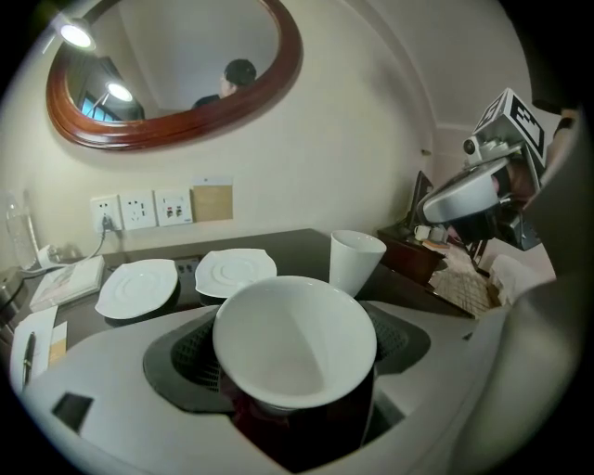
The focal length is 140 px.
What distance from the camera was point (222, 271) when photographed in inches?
8.99

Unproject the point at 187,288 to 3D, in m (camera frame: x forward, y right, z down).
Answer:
(0.183, -0.167, 0.084)

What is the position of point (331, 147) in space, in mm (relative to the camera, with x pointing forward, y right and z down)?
(488, 149, -346)

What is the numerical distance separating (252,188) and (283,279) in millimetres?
343

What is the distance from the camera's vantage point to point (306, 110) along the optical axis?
0.381 m

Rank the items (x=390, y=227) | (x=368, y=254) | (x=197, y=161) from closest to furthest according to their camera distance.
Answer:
1. (x=368, y=254)
2. (x=197, y=161)
3. (x=390, y=227)

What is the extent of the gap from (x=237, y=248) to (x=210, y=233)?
3.83 inches

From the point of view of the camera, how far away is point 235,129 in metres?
0.301

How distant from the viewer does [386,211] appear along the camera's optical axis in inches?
38.54

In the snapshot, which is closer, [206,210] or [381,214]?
[206,210]

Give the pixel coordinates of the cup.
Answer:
(296,340)

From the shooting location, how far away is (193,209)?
31.1cm

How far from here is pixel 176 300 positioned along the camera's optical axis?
0.157 m

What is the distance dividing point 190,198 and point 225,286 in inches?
9.87

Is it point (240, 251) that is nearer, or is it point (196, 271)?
point (196, 271)

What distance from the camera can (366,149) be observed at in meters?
0.611

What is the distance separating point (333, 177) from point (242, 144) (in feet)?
1.220

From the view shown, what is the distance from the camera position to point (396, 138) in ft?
2.561
